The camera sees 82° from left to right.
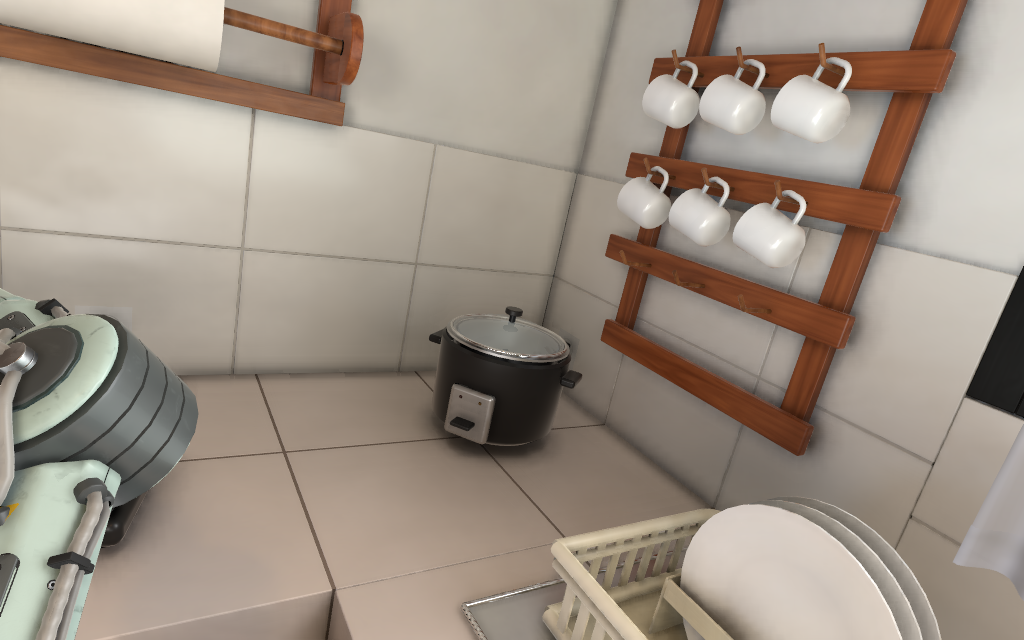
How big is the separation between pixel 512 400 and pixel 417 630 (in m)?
0.420

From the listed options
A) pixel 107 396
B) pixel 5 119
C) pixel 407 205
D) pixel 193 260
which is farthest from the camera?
pixel 407 205

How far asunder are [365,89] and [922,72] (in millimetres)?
846

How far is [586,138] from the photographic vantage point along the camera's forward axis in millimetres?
1333

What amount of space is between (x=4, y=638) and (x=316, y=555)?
1.658 ft

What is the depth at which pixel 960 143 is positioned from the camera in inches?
28.43

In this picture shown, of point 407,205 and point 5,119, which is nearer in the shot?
point 5,119

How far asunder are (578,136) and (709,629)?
3.351 ft

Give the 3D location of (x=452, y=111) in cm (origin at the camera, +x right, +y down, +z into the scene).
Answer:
(-11.7, -40.9, 115.9)

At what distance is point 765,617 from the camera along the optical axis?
1.924 feet

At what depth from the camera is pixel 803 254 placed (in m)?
0.881

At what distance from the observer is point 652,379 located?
1131 mm

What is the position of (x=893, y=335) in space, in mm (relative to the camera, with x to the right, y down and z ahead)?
(499, 20, 773)

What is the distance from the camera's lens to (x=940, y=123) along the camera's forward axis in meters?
0.741

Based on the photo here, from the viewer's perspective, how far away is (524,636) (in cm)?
64.9

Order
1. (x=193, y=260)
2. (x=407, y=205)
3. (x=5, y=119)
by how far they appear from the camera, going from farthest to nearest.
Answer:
(x=407, y=205)
(x=193, y=260)
(x=5, y=119)

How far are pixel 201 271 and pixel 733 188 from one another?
905 millimetres

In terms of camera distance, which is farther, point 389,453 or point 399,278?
point 399,278

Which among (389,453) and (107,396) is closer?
(107,396)

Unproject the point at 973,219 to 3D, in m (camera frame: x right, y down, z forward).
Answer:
(0.554, -0.121, 0.709)

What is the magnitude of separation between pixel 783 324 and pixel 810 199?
0.181 meters

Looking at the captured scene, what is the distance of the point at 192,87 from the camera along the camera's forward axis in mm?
906

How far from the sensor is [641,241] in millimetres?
1142
